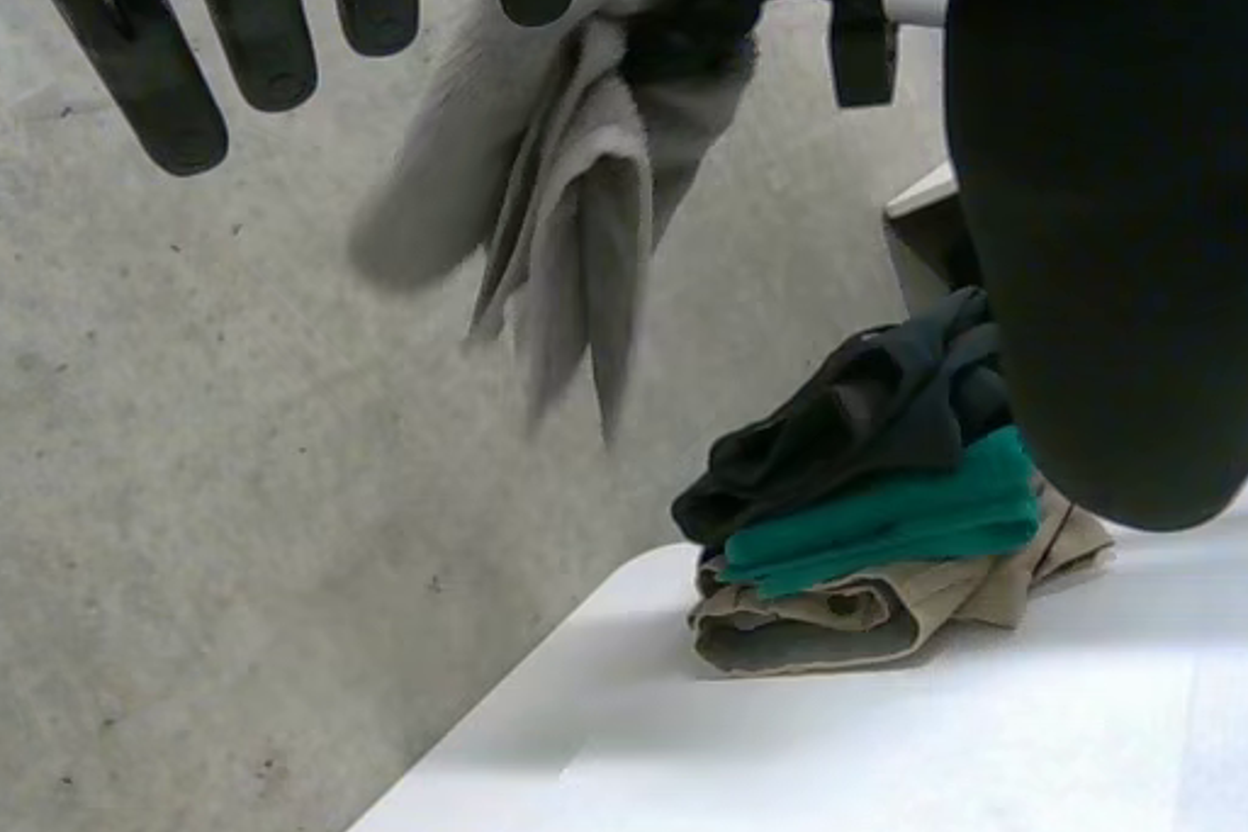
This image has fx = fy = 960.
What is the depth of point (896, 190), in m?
1.793
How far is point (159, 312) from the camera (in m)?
0.706
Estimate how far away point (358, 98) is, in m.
0.900
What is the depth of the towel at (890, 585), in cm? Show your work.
Physical size ~ 25.7 cm
Edges: (698, 634), (1106, 532)
Apparent size = sqrt((1106 - 698)**2 + (634 - 532)**2) = 421 px
Distance from the camera = focal length * physical size / apparent size = 960 * 25.7 / 421 = 58.6 cm
